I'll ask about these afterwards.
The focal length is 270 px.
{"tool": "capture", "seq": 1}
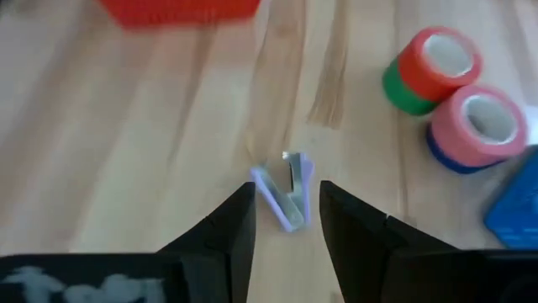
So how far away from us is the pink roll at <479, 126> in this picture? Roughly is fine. The z-distance from the camera to the pink roll at <479, 126> is 21 centimeters.
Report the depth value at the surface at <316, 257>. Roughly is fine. The surface at <316, 257> sits 20 centimeters from the camera.
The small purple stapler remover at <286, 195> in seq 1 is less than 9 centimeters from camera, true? no
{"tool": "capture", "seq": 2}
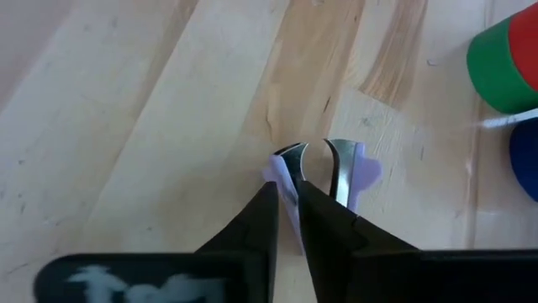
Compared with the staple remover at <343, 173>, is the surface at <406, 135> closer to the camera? no
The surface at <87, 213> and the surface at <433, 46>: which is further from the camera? Of the surface at <87, 213> and the surface at <433, 46>, the more remote from the camera is the surface at <433, 46>.
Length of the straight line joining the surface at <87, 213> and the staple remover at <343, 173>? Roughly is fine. The distance from the surface at <87, 213> to the staple remover at <343, 173> is 11 centimeters.
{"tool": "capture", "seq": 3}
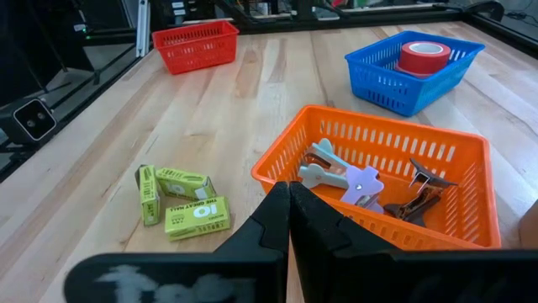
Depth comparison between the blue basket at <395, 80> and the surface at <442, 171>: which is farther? Comparing the blue basket at <395, 80> with the surface at <442, 171>, the object at greater depth is the blue basket at <395, 80>.
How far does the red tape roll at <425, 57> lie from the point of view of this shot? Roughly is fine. The range from the camera to the red tape roll at <425, 57> is 36 centimeters.
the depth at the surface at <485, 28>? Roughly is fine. The surface at <485, 28> lies at roughly 56 centimeters from the camera.
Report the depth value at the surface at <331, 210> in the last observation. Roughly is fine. From the look of it, the surface at <331, 210> in the last observation is 8 centimeters from the camera.
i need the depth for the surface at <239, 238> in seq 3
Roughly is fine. The estimated depth of the surface at <239, 238> in seq 3 from the camera is 6 centimeters.
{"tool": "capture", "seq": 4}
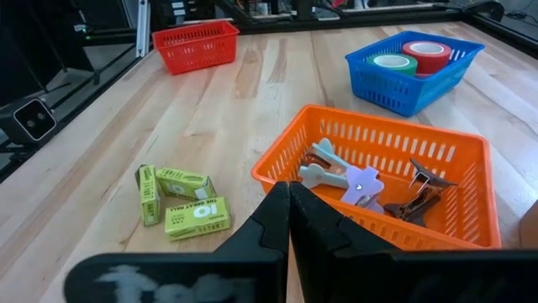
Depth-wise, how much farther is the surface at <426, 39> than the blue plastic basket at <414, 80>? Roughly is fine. Behind the blue plastic basket at <414, 80>, at a greater camera distance, sits the surface at <426, 39>, by 11 centimeters.
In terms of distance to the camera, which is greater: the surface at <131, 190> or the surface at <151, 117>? Of the surface at <131, 190> and the surface at <151, 117>, the one with the larger depth is the surface at <151, 117>.
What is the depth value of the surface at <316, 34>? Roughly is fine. The surface at <316, 34> appears at a camera distance of 63 centimeters.
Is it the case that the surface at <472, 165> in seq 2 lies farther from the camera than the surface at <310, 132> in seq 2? yes
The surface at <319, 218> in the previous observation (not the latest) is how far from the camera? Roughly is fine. The surface at <319, 218> in the previous observation (not the latest) sits 8 centimeters from the camera.
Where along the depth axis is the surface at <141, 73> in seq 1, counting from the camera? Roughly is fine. The estimated depth of the surface at <141, 73> in seq 1 from the camera is 23 centimeters.
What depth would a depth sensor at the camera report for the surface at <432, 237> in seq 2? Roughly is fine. In camera coordinates, the surface at <432, 237> in seq 2 has a depth of 15 centimeters.
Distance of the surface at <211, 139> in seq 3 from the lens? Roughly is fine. From the look of it, the surface at <211, 139> in seq 3 is 34 centimeters from the camera.
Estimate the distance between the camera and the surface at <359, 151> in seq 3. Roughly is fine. Measured from the camera, the surface at <359, 151> in seq 3 is 26 centimeters away.
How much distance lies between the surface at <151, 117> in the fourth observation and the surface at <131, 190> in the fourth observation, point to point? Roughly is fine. The distance separating the surface at <151, 117> in the fourth observation and the surface at <131, 190> in the fourth observation is roughly 15 centimeters.
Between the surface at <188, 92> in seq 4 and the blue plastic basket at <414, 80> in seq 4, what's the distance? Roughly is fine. The straight-line distance between the surface at <188, 92> in seq 4 and the blue plastic basket at <414, 80> in seq 4 is 33 centimeters.
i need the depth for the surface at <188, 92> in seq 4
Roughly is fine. The distance from the camera to the surface at <188, 92> in seq 4 is 45 centimeters.
